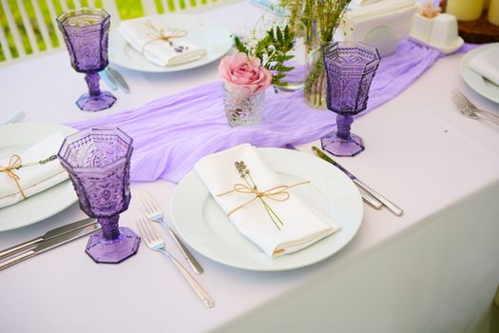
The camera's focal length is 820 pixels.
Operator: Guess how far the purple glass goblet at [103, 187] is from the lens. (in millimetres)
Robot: Roughly 1045 millimetres.
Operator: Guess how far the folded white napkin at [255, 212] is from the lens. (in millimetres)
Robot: Roughly 1113 millimetres.
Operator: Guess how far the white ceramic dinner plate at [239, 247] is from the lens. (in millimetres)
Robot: Roughly 1061 millimetres.
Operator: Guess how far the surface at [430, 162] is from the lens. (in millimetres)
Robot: Roughly 1239 millimetres.
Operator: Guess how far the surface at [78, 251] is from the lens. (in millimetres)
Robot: Roughly 1092 millimetres.
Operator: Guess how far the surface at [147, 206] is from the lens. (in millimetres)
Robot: Roughly 1156 millimetres.
